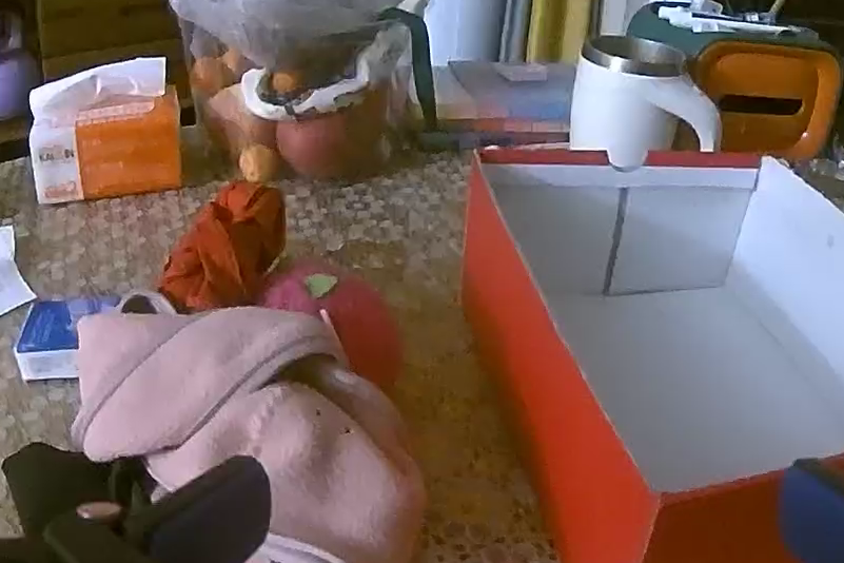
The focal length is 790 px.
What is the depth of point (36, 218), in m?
0.56
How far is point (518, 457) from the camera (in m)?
0.40
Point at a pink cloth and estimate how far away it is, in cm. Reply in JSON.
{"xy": [254, 419], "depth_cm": 29.0}
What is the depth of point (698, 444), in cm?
42.9
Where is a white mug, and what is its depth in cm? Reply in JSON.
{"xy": [639, 108], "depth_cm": 62.6}
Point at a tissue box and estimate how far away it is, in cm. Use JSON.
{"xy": [106, 134], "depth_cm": 56.5}
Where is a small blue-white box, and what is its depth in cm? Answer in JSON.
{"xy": [48, 340], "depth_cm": 39.3}
